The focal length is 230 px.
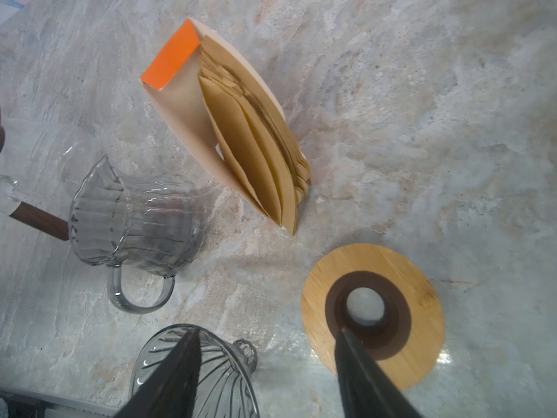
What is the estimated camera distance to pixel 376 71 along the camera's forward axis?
0.228 metres

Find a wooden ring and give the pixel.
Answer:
(418,286)

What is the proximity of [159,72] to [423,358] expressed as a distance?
263 mm

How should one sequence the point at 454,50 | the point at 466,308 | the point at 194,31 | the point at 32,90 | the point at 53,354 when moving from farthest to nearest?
the point at 32,90 > the point at 53,354 > the point at 454,50 > the point at 466,308 > the point at 194,31

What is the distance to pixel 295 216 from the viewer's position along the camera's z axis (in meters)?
0.214

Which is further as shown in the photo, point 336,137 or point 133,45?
point 133,45

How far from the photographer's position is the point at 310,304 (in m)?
0.196

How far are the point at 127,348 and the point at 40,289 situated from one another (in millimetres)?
213

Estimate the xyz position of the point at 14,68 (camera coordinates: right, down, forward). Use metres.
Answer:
(-0.571, -0.285, 0.476)

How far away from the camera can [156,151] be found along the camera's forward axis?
311 millimetres

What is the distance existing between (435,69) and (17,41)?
0.798 meters

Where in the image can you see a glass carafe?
(133,224)

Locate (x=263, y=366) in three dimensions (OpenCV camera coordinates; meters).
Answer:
(-0.016, 0.144, 0.230)

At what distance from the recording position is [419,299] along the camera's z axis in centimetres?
17.1

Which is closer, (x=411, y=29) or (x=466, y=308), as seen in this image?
(x=466, y=308)

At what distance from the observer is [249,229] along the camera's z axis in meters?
0.251

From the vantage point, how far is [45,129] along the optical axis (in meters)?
0.409

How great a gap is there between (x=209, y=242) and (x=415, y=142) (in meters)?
0.224

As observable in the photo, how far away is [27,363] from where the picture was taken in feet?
1.151
